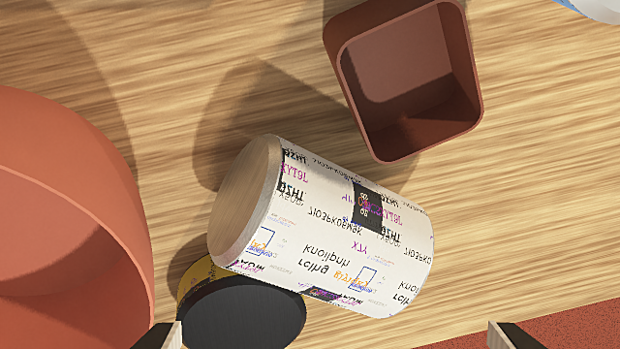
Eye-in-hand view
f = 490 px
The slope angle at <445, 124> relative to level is 90 deg.
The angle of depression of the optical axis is 54 deg.
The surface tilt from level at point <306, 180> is 64 deg.
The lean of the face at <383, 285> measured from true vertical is 82 deg.
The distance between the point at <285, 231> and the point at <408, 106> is 0.110 meters.
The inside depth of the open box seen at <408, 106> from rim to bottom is 0.033 meters.
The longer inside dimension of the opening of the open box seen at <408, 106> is 0.072 meters.
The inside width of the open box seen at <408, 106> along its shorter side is 0.059 meters.
